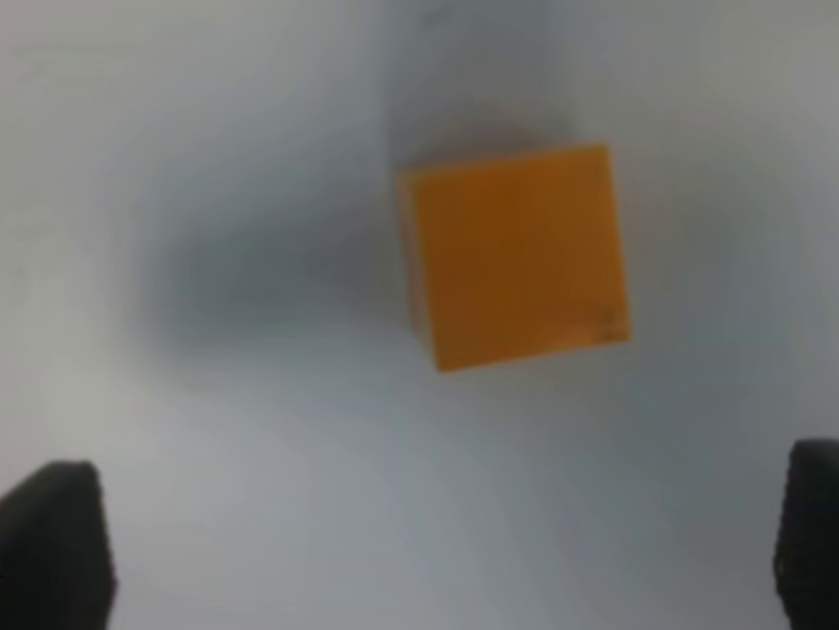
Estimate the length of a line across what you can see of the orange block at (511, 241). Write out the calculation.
Actual size ≈ 3.9 cm
Endpoints: (500, 159), (528, 355)
Size in the image = √((528 - 500)² + (355 - 159)²) = 198 px
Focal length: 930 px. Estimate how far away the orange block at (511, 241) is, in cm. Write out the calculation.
Distance from the camera = focal length · actual size / size in the image = 930 · 3.9 / 198 = 18.3 cm
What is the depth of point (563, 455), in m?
0.23
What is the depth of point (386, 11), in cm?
21.5
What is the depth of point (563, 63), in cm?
22.0
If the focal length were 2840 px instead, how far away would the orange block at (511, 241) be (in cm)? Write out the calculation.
Distance from the camera = focal length · actual size / size in the image = 2840 · 3.9 / 198 = 55.9 cm
